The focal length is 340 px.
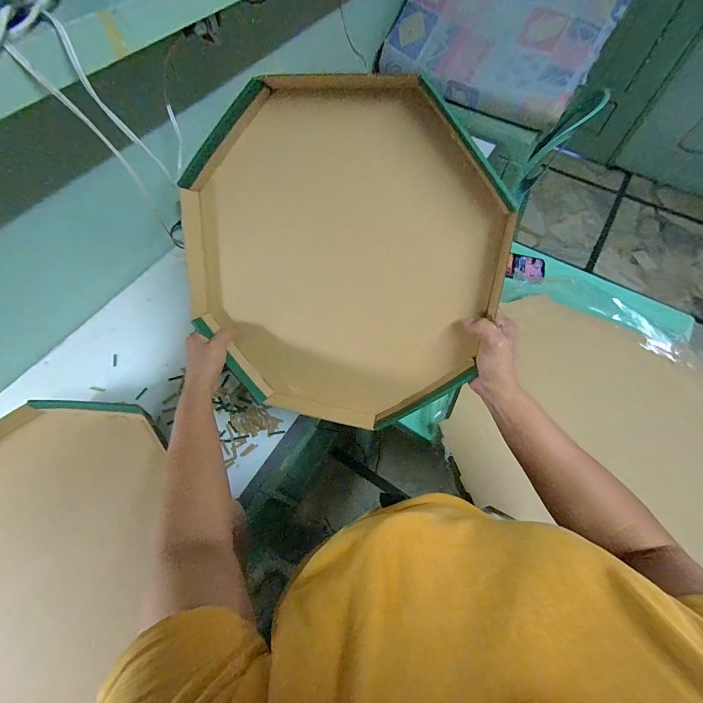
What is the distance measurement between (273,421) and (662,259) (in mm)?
2202

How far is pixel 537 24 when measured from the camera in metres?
1.051

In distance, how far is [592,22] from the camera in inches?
41.45

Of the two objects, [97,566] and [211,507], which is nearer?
[211,507]

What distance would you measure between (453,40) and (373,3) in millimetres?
305

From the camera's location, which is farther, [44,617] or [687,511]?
[687,511]

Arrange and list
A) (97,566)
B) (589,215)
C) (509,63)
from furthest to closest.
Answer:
(589,215) > (509,63) > (97,566)

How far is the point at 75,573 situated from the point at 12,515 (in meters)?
0.121

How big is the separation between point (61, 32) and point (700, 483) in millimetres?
1314

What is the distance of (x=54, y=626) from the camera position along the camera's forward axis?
454mm

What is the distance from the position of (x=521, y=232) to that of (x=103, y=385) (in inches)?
80.38

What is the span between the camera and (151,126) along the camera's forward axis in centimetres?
64.1

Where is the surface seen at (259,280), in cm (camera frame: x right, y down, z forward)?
(-13.8, -10.6, 50.4)

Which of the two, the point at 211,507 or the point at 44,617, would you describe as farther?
the point at 44,617

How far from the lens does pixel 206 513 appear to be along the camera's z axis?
1.155 feet

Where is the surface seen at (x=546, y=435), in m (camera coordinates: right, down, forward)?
(0.221, 0.095, 0.383)

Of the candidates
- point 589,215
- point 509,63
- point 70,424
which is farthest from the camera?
point 589,215

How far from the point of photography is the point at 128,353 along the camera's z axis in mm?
759

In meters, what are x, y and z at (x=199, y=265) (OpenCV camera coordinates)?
(-0.223, -0.126, 0.495)

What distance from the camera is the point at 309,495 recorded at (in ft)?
2.137

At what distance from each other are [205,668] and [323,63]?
134.7 cm

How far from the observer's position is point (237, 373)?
0.516 m

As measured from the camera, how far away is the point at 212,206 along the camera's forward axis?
462mm
